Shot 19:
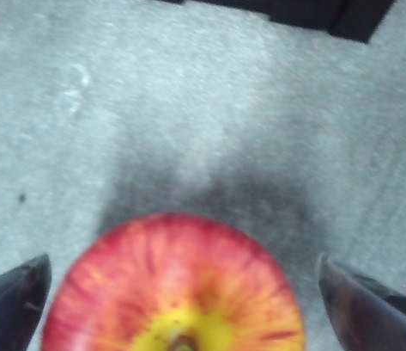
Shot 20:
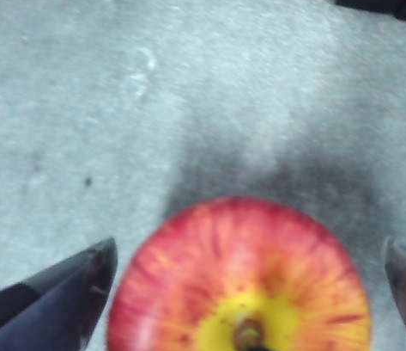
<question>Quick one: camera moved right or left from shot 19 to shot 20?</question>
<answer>left</answer>
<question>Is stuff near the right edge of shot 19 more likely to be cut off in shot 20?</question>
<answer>yes</answer>
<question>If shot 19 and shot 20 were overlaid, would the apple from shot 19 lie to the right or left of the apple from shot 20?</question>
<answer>left</answer>
